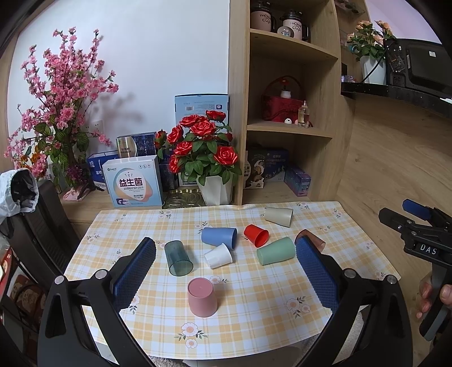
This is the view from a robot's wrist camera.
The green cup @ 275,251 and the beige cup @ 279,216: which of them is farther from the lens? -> The beige cup
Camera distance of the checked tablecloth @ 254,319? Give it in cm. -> ~33.3cm
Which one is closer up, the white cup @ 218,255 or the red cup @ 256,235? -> The white cup
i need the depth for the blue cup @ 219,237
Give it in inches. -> ~20.7in
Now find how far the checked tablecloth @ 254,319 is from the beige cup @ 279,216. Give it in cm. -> ~39.6cm
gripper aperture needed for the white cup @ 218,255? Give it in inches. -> ~2.8in
